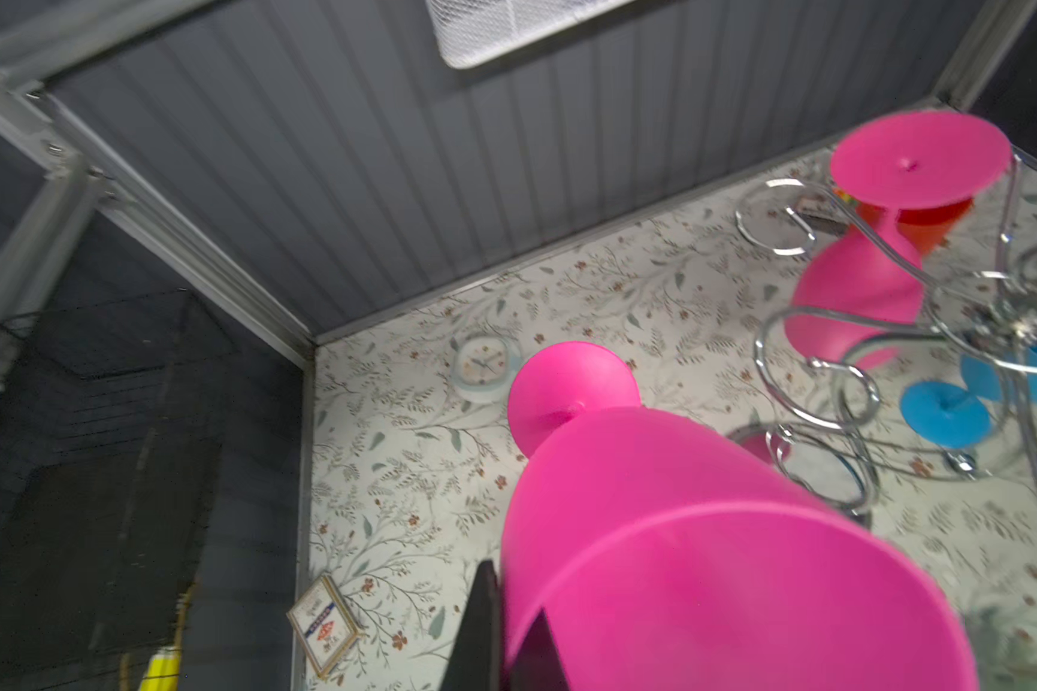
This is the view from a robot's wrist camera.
Query: Horizontal centring check: should the card box near 324,621 move left or right, with the camera held still?
Result: right
Query: In terms of the image's left and right, which way does the card box near 324,621 go to reach the small clock?
Result: right
Query: Is the card box near 324,621 narrow enough to grasp if the fingers open to 20 centimetres?
Result: Yes.
Query: Direction in the image for moving the small clock to the card box near 324,621? Answer up or down.
Result: down
